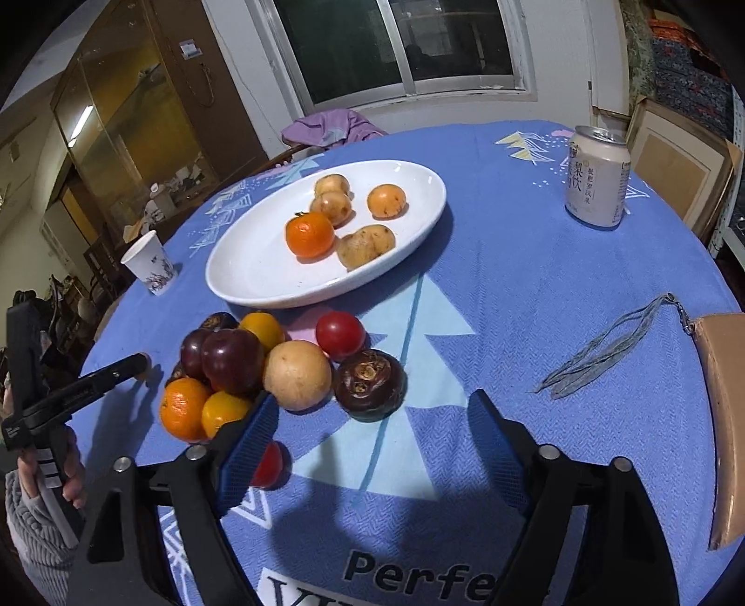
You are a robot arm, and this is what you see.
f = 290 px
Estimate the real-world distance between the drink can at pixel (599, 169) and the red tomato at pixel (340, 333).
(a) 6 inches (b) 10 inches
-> b
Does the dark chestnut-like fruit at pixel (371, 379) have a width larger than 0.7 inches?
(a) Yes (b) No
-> a
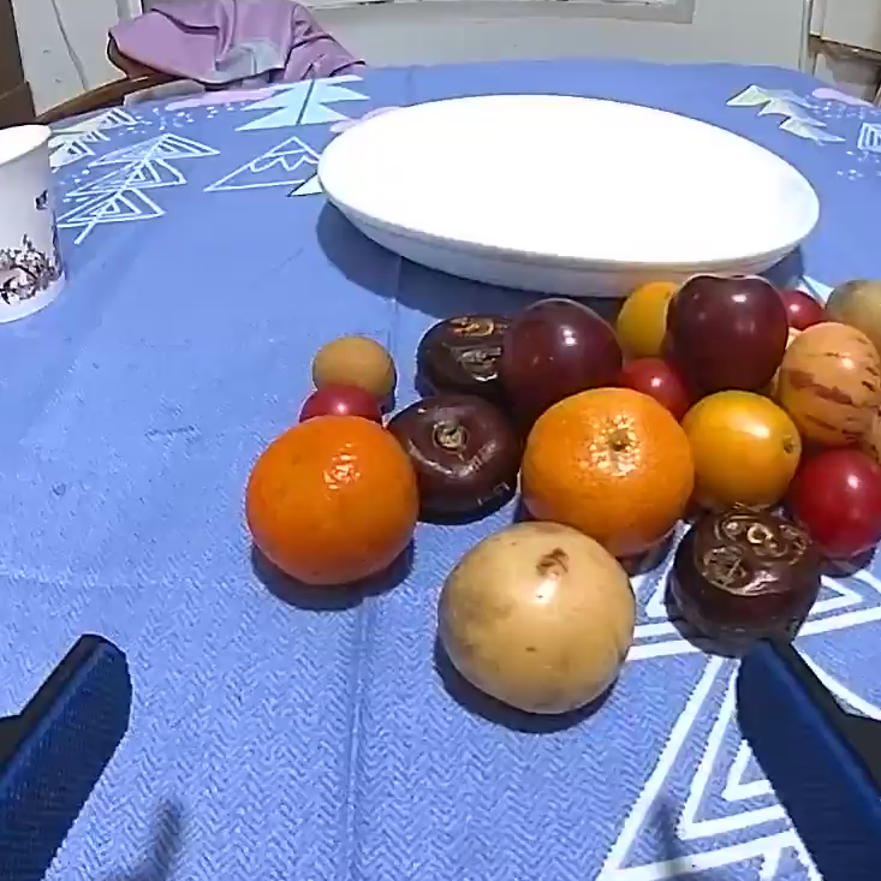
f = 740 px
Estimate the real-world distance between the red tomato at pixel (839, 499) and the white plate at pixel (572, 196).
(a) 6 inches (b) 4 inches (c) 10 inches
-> c
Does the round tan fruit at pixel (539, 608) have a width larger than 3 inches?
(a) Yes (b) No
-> b
